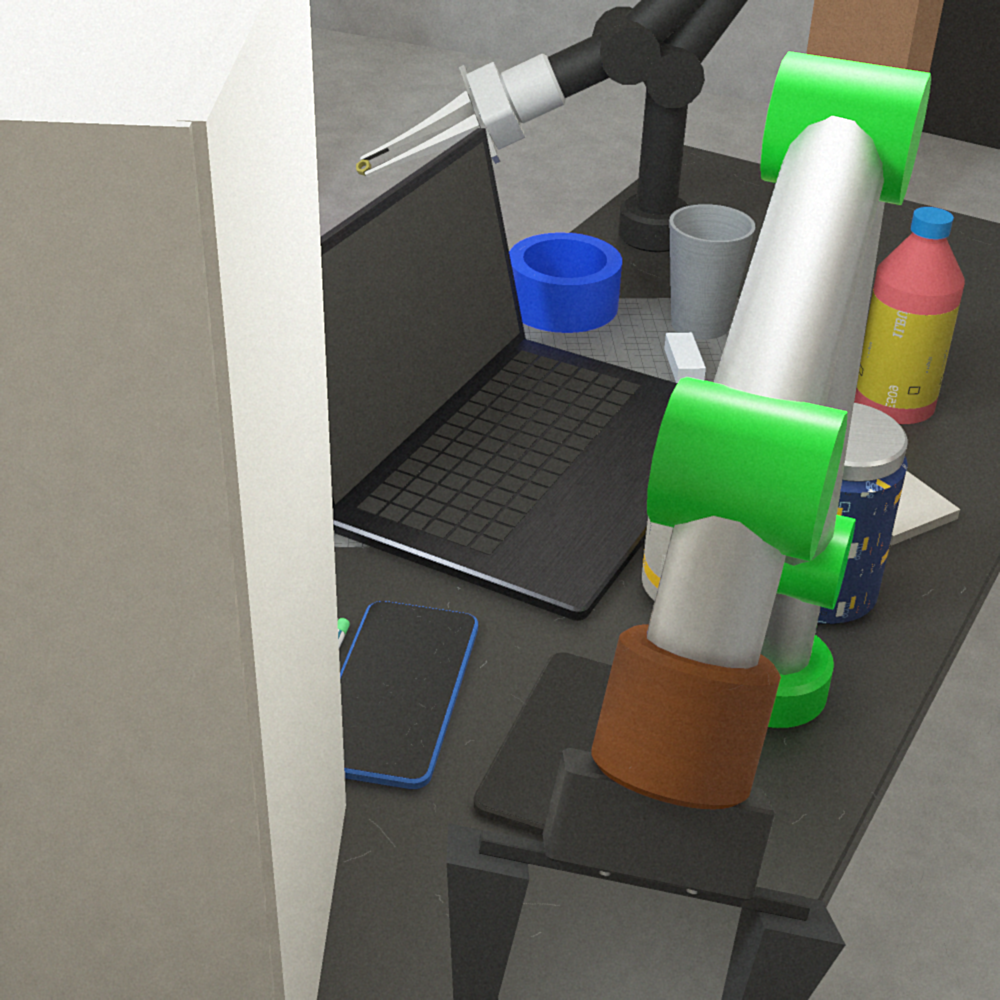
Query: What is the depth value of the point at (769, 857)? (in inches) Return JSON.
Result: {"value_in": 34.5}
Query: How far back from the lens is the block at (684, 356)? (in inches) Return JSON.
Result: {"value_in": 51.0}
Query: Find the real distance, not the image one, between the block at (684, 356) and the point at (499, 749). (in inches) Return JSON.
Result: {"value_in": 19.0}
